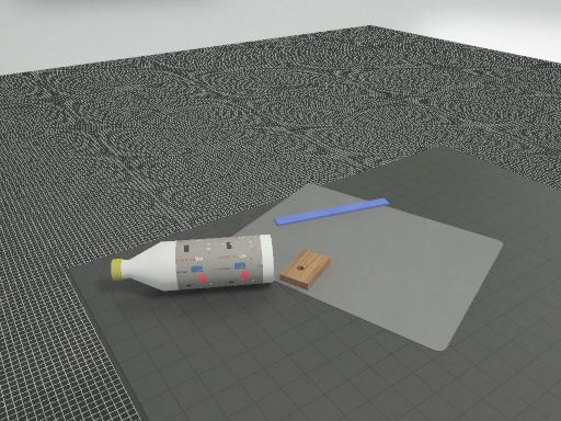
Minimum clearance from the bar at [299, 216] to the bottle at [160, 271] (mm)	113 millimetres
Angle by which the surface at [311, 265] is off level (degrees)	0 degrees
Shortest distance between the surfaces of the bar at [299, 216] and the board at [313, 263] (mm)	95 millimetres
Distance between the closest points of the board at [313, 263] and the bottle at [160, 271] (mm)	12 millimetres
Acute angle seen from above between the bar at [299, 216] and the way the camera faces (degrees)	70 degrees
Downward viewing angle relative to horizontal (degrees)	30 degrees
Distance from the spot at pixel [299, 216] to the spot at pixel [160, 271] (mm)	298 millimetres
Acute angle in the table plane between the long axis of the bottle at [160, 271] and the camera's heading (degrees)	83 degrees
